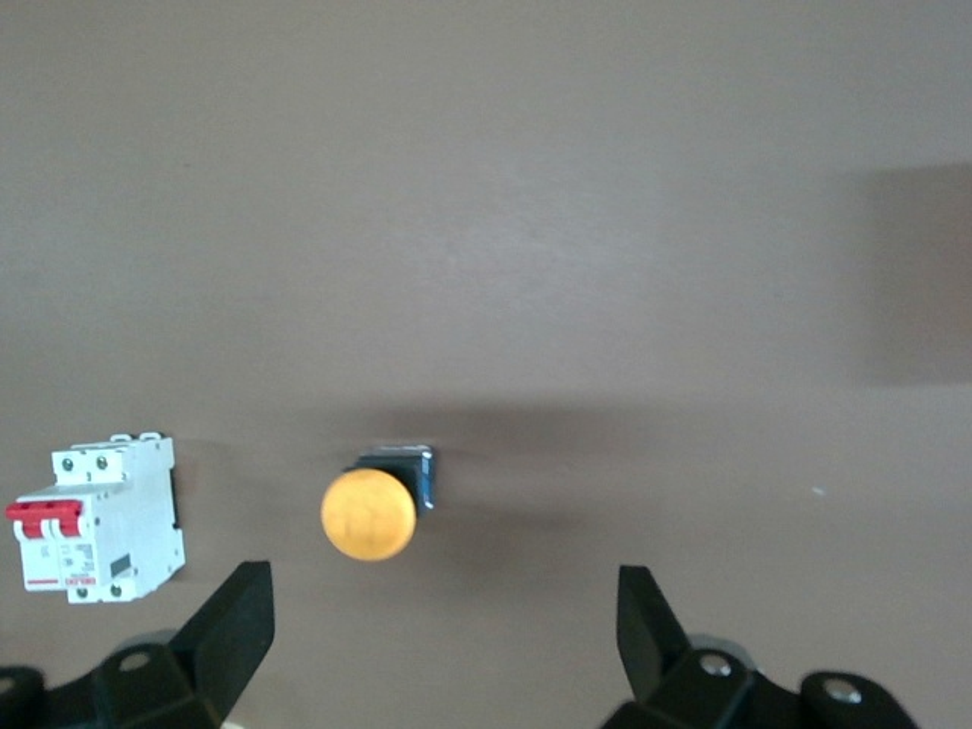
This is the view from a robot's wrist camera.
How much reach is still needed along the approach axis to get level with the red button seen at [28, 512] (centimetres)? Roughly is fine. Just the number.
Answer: 10
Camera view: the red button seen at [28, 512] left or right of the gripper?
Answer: left
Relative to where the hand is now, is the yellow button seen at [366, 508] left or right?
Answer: left
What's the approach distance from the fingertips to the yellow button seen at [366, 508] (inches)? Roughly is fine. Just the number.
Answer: 3
